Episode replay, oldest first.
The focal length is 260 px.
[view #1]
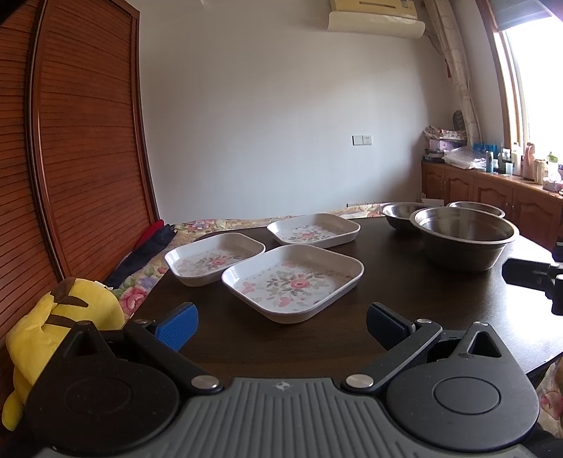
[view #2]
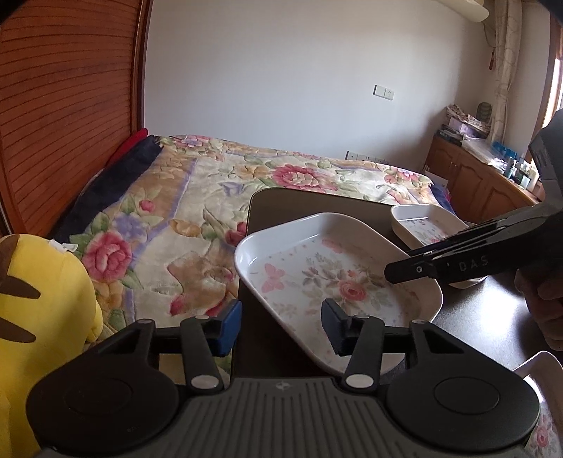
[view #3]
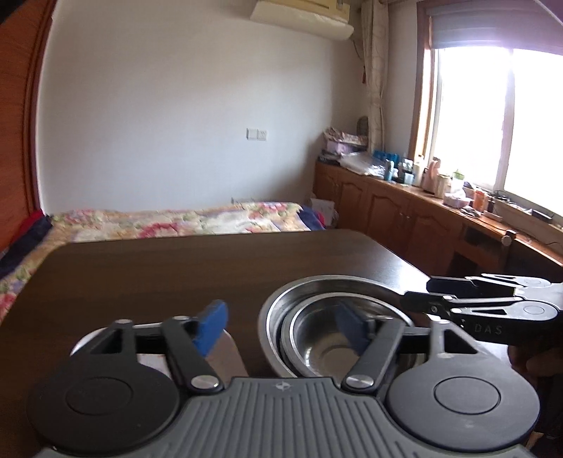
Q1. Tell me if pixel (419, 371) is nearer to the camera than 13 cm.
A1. Yes.

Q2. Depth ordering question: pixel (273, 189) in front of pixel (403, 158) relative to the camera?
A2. No.

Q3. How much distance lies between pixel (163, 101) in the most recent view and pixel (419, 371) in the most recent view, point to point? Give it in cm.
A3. 217.2

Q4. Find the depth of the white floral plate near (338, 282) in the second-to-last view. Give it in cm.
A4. 21.2

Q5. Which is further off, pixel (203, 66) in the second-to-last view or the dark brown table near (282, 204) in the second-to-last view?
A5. pixel (203, 66) in the second-to-last view

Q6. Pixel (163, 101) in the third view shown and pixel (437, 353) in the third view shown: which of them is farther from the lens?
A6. pixel (163, 101) in the third view shown

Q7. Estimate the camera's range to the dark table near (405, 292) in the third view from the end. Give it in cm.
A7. 28.0

